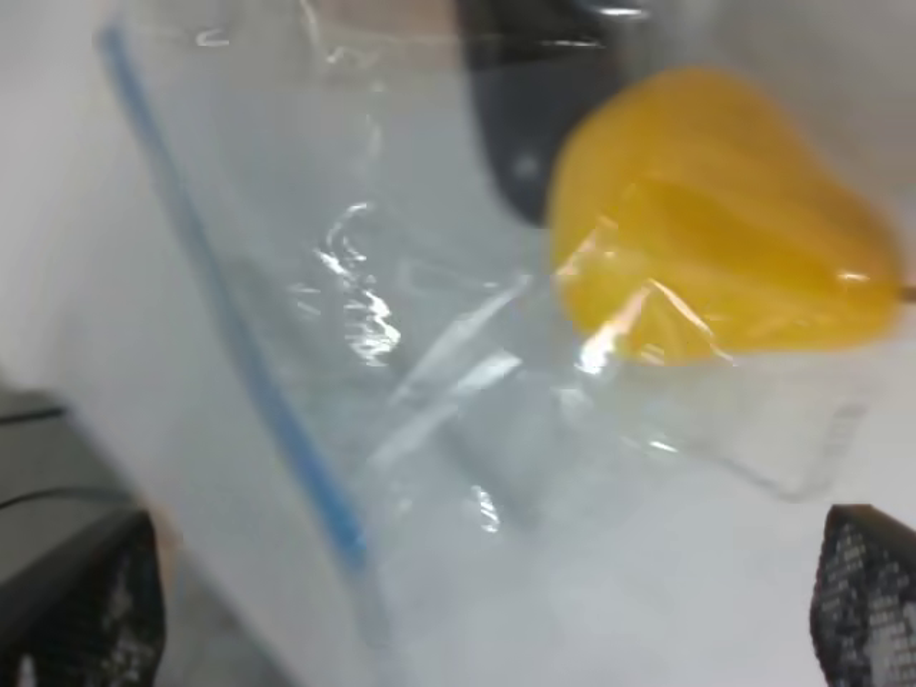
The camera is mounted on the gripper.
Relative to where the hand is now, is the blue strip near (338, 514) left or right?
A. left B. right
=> A
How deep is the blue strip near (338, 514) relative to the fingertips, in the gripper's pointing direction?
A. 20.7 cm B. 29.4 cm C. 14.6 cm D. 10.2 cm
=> A
